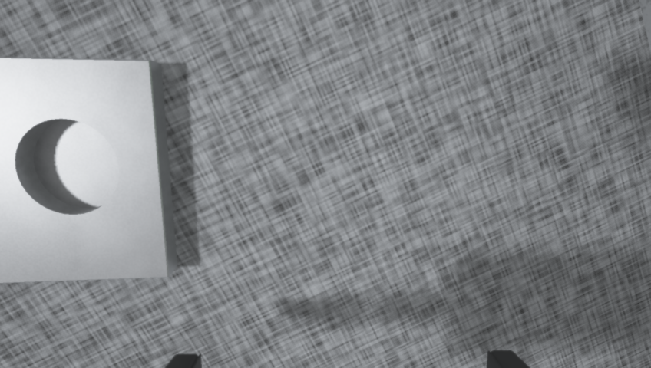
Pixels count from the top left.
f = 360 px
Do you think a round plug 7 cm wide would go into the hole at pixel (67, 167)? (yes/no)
no
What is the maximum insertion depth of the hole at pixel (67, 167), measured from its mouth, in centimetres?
approx. 1 cm
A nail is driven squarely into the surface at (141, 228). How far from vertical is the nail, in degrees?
approx. 0 degrees
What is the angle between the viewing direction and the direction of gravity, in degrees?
approx. 13 degrees
